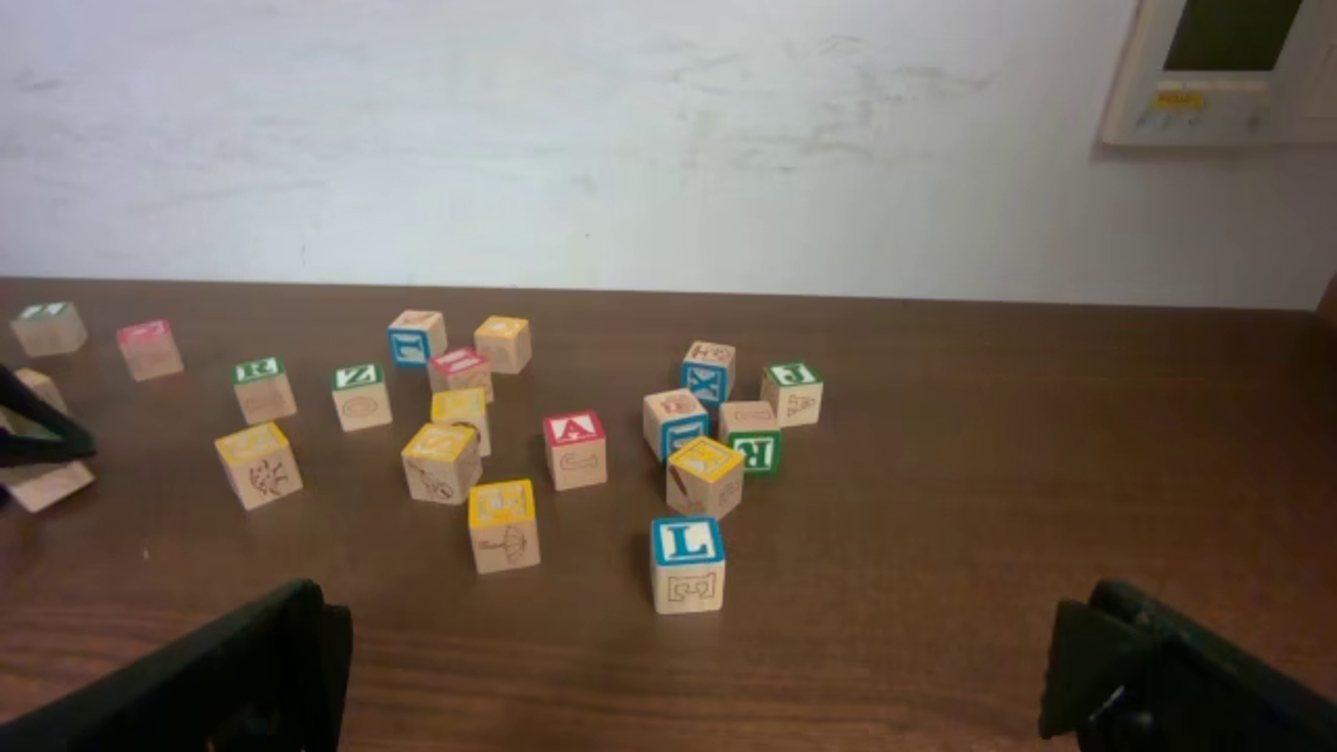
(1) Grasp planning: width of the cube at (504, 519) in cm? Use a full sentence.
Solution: The cube at (504, 519) is roughly 2.9 centimetres across.
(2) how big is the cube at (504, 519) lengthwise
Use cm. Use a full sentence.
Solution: The longest side of the cube at (504, 519) is approximately 4.2 centimetres.
